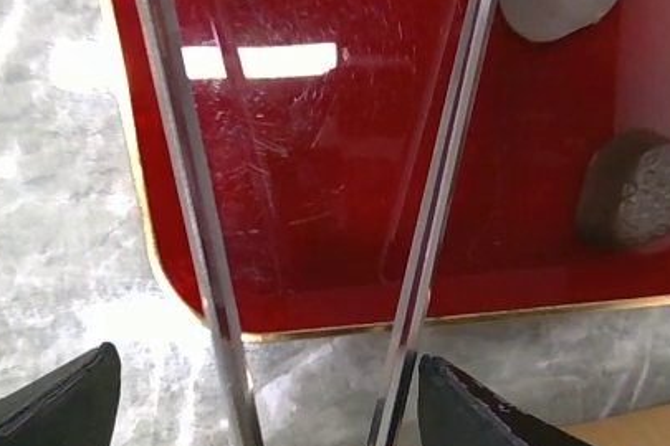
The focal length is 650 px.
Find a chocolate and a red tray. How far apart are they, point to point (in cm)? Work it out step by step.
Chocolate: pixel (649, 190), depth ~ 16.3 cm
Red tray: pixel (330, 4), depth ~ 17.3 cm
Difference in the image plane ~ 9.6 cm
Depth difference = 17.3 - 16.3 = 1.0 cm
Straight-line distance = sqrt(difference in the image plane**2 + depth difference**2) = sqrt(9.6**2 + 1.0**2) = 9.7 cm
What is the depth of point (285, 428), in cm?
21.2
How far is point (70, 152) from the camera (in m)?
0.193
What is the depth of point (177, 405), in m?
0.213
